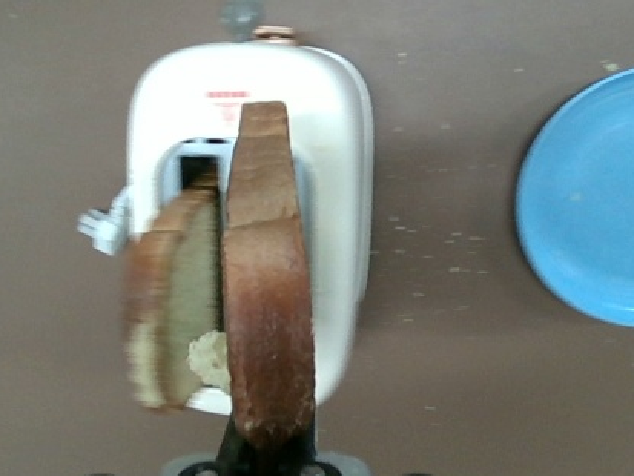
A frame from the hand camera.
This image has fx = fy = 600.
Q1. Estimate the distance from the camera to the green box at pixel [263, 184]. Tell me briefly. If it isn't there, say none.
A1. none

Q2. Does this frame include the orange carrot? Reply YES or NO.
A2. NO

Q3. How far from the camera would you say the toaster at pixel [338, 128] is? Answer in a sentence. If it isn't there, say none.
A3. Relative to the camera, the toaster at pixel [338, 128] sits at a depth of 31.5 cm.

Q4. Given the spot at [559, 63] and the spot at [122, 458], return the one farther from the camera. Answer in a sentence.
A4. Looking at the spot at [559, 63] and the spot at [122, 458], the one further back is the spot at [122, 458].

Q5. What is the depth value of the spot at [11, 132]? Answer in a sentence.
A5. The estimated depth of the spot at [11, 132] from the camera is 49.9 cm.

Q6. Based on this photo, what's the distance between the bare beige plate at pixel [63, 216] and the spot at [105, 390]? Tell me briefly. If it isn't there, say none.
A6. none

